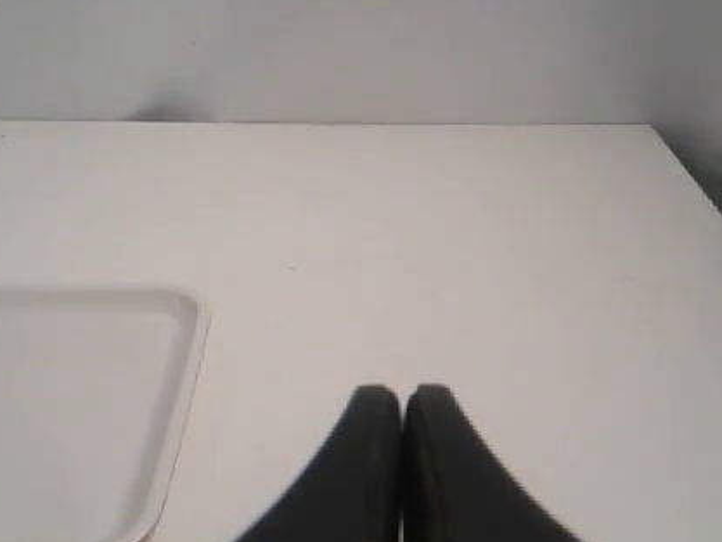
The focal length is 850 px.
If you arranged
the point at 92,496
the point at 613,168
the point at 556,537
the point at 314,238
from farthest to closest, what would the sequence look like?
the point at 613,168
the point at 314,238
the point at 92,496
the point at 556,537

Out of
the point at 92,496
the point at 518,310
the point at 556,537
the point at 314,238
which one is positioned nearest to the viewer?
the point at 556,537

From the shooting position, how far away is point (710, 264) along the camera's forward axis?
541 mm

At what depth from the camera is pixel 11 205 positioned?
0.604m

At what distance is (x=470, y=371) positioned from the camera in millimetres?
444

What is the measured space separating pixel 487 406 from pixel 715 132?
0.447 metres

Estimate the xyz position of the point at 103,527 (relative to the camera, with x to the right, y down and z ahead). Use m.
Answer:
(-0.105, 0.105, 0.357)

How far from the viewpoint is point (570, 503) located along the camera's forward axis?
14.47 inches

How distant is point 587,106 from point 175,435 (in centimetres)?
48.7

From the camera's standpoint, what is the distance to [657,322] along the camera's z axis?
1.586 ft

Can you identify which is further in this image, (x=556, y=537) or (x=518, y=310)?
(x=518, y=310)

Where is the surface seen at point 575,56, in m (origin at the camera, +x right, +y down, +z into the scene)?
(0.179, -0.179, 0.705)

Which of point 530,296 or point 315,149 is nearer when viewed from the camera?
point 530,296

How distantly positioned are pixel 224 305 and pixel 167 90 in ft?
0.986

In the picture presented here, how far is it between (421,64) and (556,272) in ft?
0.855

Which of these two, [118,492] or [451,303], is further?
[451,303]

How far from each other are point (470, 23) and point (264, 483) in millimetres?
450

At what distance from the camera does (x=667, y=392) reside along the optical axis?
431mm

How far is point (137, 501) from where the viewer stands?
1.209 ft

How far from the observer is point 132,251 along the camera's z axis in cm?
54.9

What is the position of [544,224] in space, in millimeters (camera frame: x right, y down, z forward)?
(127, -32, 587)

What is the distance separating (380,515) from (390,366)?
367 mm

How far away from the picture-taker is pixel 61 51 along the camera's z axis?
2.318ft
